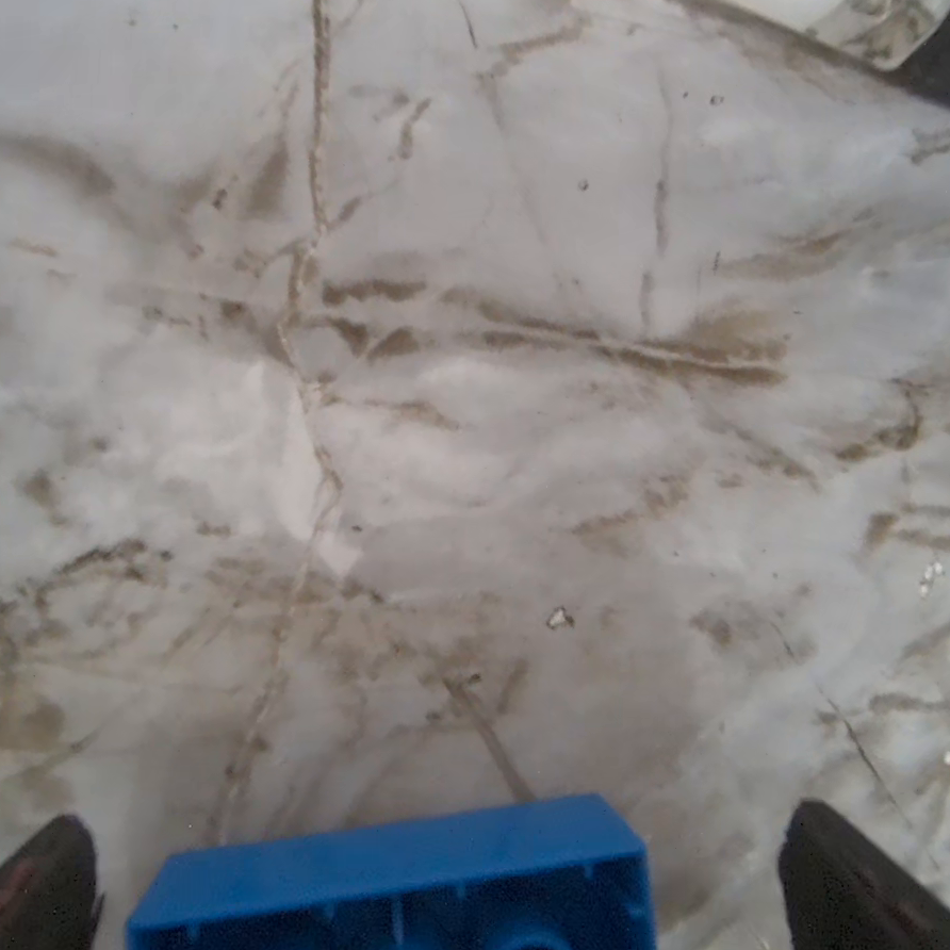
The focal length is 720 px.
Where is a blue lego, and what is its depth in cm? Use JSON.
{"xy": [459, 933], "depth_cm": 9.4}
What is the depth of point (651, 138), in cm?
12.5
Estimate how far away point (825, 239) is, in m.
0.13
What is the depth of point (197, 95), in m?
0.12
